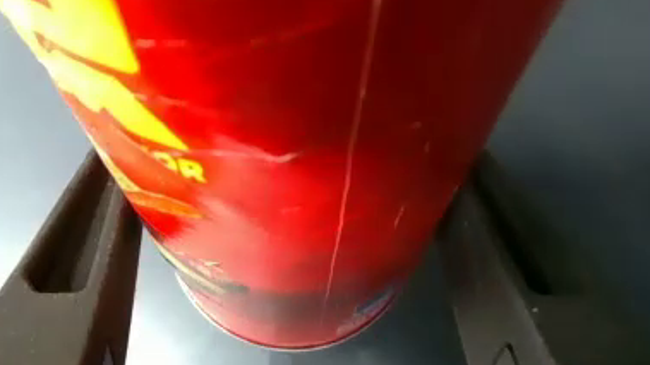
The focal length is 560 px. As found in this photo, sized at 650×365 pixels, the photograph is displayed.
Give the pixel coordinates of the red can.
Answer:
(285, 57)

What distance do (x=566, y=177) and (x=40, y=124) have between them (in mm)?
208

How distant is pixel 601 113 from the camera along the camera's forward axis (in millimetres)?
218

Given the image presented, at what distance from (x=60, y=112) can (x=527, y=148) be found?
18.8 centimetres

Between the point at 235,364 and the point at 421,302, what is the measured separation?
0.208ft

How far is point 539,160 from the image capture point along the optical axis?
21.3 cm

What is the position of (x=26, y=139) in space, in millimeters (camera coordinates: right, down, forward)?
(-126, -18, 222)

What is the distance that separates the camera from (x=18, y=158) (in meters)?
0.218

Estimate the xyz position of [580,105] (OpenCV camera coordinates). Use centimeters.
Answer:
(9.4, -2.9, 22.0)

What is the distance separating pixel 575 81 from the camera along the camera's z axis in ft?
0.733

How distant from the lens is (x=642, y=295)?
0.641ft

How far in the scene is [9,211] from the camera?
0.683 ft

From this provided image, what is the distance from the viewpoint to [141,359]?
18.6 cm

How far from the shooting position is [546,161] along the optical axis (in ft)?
0.698
